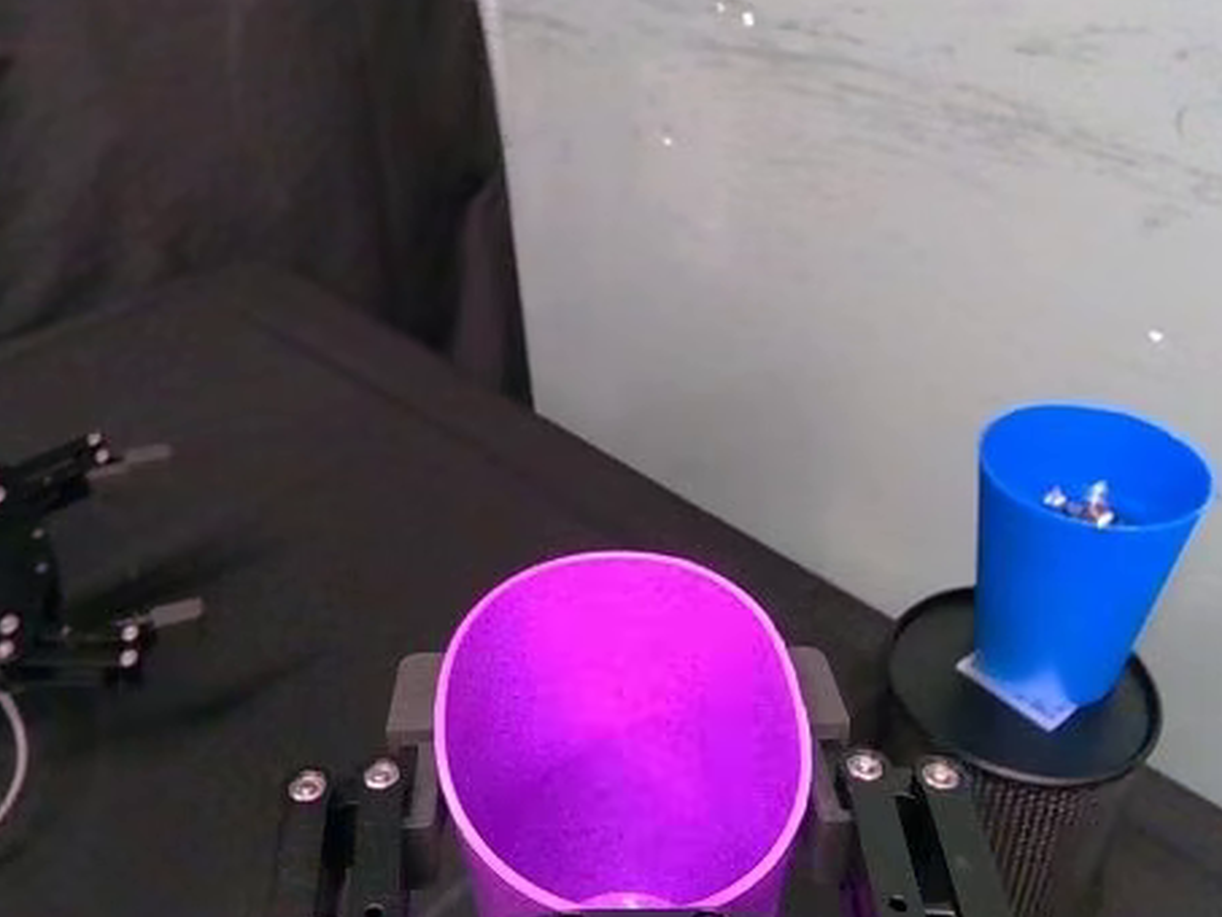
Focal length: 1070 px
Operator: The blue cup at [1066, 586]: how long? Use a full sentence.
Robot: The longest visible dimension of the blue cup at [1066, 586] is 9.2 cm.
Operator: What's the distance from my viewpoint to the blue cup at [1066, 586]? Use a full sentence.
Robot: The estimated depth of the blue cup at [1066, 586] from the camera is 30.3 cm.
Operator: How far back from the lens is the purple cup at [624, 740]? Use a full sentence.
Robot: The purple cup at [624, 740] appears at a camera distance of 17.0 cm.
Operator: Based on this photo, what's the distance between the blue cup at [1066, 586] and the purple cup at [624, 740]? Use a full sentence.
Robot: As the crow flies, the blue cup at [1066, 586] to the purple cup at [624, 740] is 19.2 cm.
